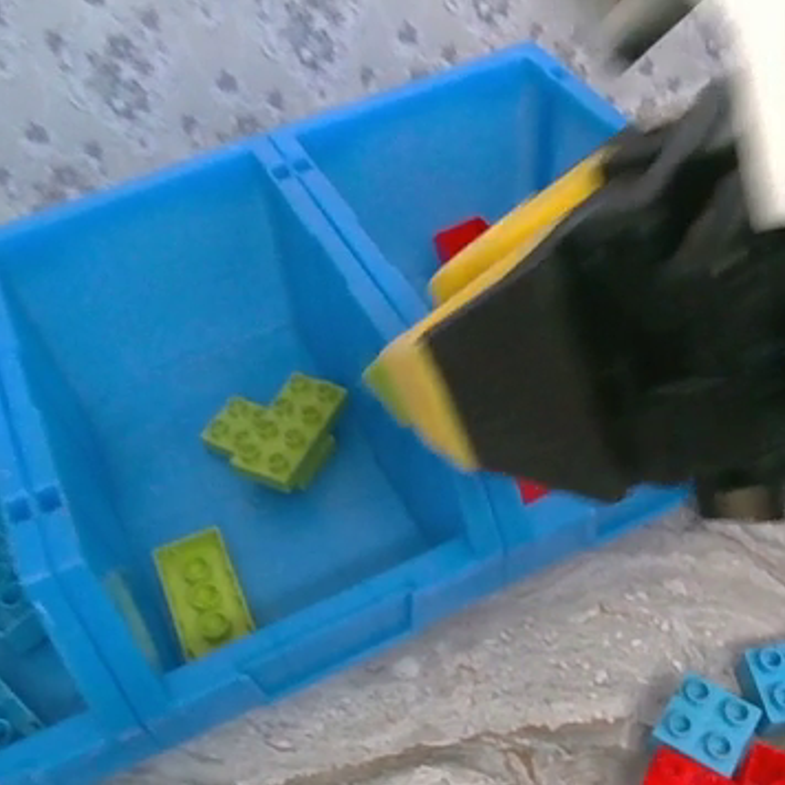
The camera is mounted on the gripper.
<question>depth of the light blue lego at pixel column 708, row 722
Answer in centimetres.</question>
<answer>33.4 cm</answer>
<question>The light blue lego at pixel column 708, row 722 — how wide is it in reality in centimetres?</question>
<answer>3.1 cm</answer>
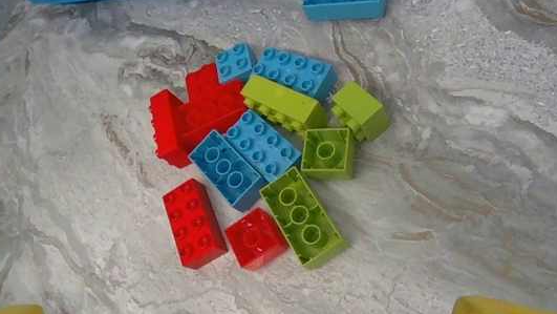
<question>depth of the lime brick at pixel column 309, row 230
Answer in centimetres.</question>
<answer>27.6 cm</answer>
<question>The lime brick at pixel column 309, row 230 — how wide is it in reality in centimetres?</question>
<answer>3.2 cm</answer>
